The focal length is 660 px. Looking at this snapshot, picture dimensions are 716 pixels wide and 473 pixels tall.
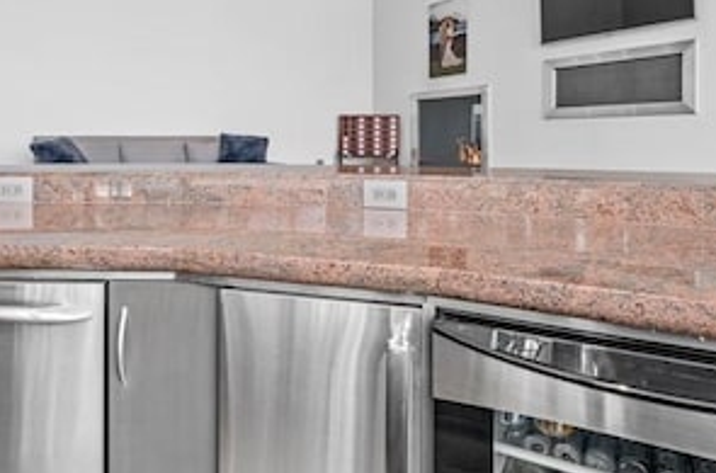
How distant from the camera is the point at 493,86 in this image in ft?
17.6

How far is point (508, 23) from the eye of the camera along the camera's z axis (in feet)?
17.0

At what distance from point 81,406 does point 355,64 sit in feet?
19.4

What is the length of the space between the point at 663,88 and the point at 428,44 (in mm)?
2355

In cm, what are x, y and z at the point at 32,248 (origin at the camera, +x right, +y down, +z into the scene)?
(-52, 2, 102)

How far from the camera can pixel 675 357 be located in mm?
801

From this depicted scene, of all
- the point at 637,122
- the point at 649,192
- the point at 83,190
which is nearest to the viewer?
the point at 649,192

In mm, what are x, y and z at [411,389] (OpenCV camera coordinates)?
(67, 202, 964)

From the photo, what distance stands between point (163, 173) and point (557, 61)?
389 cm

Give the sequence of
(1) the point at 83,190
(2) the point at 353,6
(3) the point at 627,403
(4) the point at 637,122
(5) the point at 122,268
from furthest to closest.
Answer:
(2) the point at 353,6 → (4) the point at 637,122 → (1) the point at 83,190 → (5) the point at 122,268 → (3) the point at 627,403

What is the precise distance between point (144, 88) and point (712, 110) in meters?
4.22

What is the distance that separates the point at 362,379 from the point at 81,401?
46 cm

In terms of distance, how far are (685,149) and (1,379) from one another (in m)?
4.01

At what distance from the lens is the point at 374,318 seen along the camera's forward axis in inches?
38.0

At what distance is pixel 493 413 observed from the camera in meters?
0.93

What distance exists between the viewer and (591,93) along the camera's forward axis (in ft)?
15.1

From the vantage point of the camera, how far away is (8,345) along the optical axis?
41.0 inches

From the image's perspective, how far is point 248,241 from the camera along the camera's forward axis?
3.66 ft

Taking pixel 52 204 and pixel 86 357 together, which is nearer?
pixel 86 357

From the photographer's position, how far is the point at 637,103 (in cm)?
432

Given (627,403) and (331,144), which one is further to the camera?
(331,144)

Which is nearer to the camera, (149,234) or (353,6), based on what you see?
(149,234)

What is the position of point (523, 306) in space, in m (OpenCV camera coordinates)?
(0.20, 0.08, 0.88)
